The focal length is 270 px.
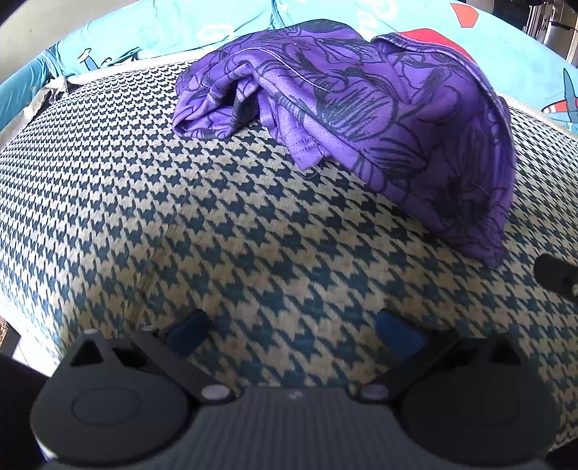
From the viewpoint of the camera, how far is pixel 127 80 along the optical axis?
36.8cm

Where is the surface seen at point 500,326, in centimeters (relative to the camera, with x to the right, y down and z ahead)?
(13.9, 5.2, 13.7)

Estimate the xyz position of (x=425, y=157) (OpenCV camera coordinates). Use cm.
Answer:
(7.9, -5.6, 14.3)

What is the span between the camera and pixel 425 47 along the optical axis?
0.173m

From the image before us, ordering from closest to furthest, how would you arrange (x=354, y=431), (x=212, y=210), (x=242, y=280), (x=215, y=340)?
(x=354, y=431) → (x=215, y=340) → (x=242, y=280) → (x=212, y=210)

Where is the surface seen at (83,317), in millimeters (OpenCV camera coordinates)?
(-153, 49, 147)

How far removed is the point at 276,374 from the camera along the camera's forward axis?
133 mm

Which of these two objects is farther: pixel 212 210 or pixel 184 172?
pixel 184 172

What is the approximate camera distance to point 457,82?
0.135 m

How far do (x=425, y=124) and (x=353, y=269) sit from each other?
0.325ft

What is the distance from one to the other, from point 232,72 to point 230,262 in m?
0.143

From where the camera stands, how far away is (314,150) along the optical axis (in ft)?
0.604

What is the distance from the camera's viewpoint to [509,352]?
0.064 metres

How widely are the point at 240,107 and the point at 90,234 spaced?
17.5cm

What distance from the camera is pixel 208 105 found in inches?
8.83

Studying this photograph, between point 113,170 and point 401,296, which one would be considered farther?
point 113,170

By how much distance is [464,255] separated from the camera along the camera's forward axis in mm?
169

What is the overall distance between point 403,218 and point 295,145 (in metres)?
0.096

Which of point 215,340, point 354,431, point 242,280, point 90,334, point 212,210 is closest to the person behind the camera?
point 354,431

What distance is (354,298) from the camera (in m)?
0.155

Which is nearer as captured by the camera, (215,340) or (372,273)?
(215,340)

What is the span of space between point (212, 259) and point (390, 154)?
129mm

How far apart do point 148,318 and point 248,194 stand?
11.6 centimetres
